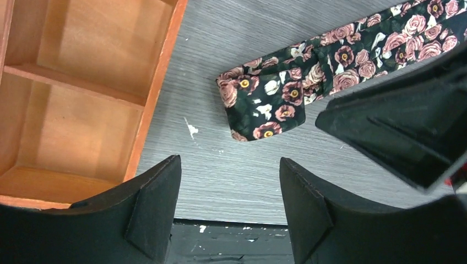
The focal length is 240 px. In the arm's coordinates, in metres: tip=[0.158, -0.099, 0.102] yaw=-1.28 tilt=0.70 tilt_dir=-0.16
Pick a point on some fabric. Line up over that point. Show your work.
Fabric: at (414, 31)
Going straight down, the gripper lands at: (197, 128)
Error right in the picture ≈ 0.253 m
Error up in the picture ≈ 0.101 m
Picture right, in the arm's axes = (cos(yaw), sin(yaw)) = (cos(-1.28), sin(-1.28)) = (0.287, -0.958)
Picture up, in the arm's axes = (-sin(yaw), cos(yaw)) = (0.958, 0.287)
Move = error right × picture right + error up × picture up = 0.253 × (0.287, -0.958) + 0.101 × (0.958, 0.287) = (0.169, -0.213) m
Target = tip + move = (0.158, -0.099) + (0.169, -0.213) = (0.327, -0.312) m
Length of the move = √(0.169² + (-0.213)²) = 0.272 m
Lined up already (within 0.02 m)? 0.272 ≥ 0.02, so no
